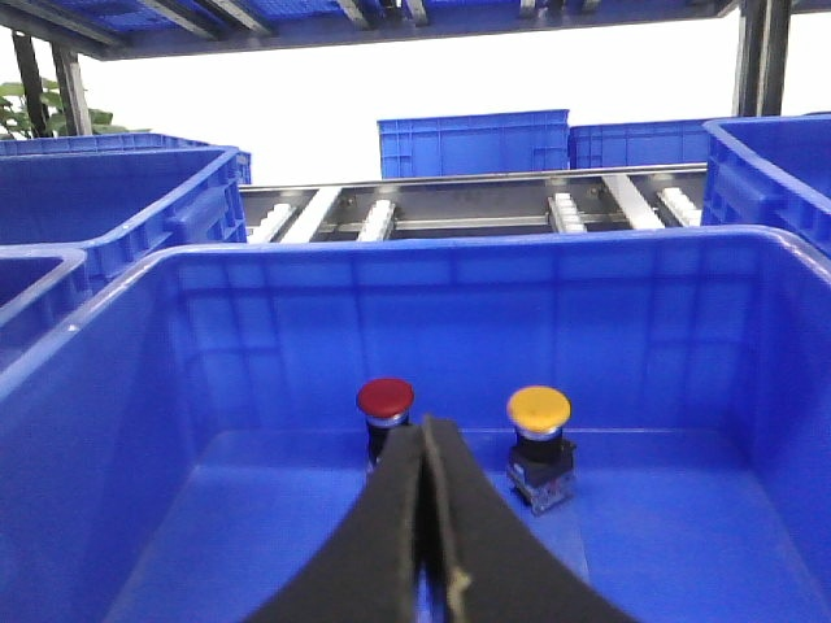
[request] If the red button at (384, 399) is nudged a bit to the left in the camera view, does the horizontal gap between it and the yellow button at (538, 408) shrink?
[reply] no
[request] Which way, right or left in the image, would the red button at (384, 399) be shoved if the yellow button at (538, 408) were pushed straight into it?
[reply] left
